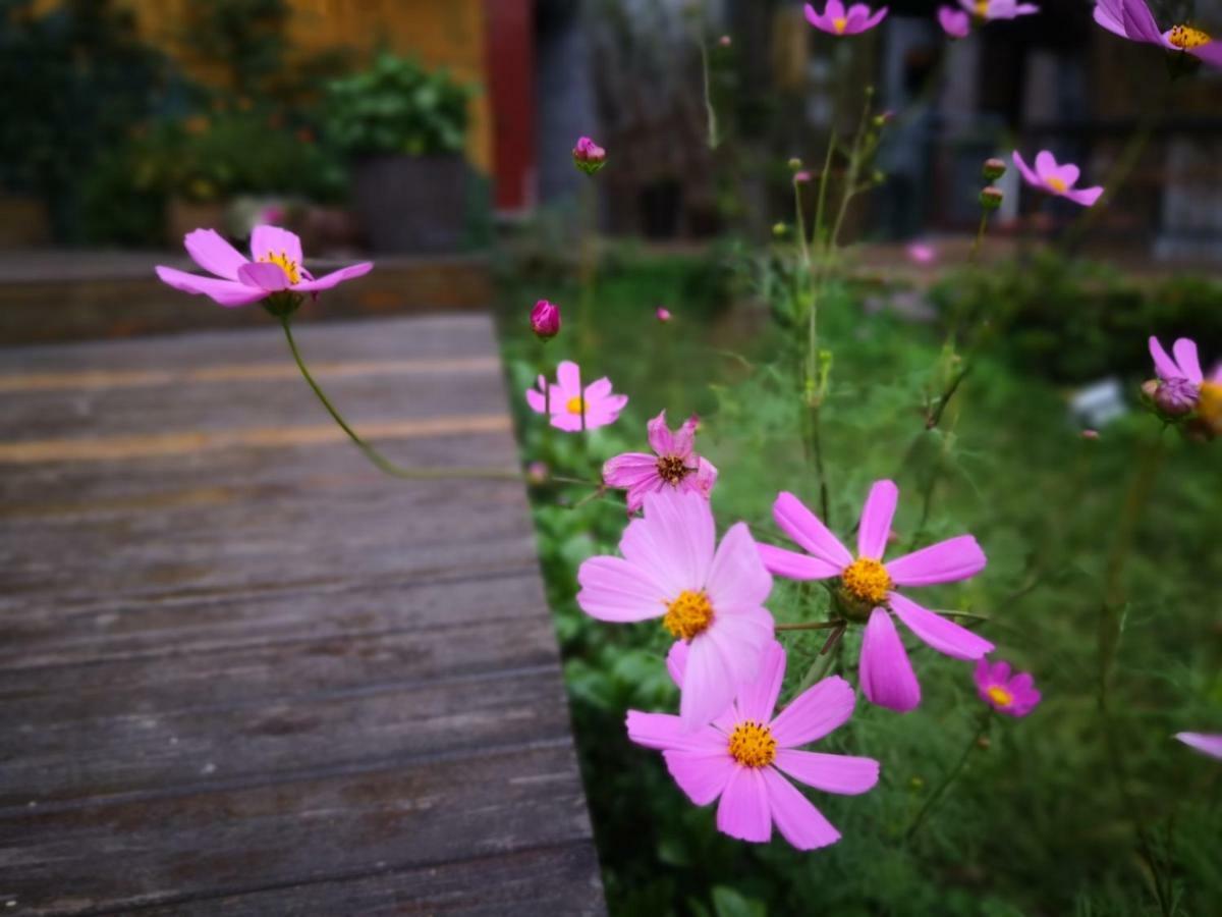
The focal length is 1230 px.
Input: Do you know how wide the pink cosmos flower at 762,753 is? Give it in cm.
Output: 7.5cm.
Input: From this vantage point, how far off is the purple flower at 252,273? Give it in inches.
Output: 14.3in.
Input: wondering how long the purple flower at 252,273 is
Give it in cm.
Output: 6.6cm.
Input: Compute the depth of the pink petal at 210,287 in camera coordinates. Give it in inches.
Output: 14.4in.
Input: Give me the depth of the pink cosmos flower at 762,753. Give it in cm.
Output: 36.9cm.
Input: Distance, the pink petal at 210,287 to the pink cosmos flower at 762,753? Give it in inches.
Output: 8.5in.
